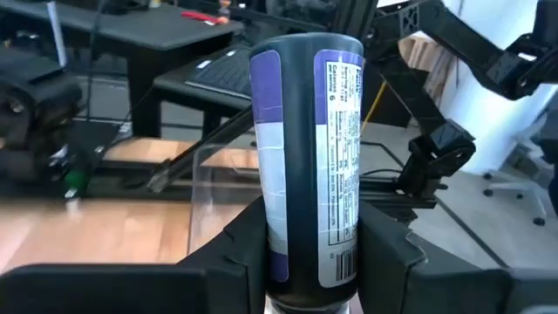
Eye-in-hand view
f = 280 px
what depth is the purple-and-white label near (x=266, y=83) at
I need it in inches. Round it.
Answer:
3 in
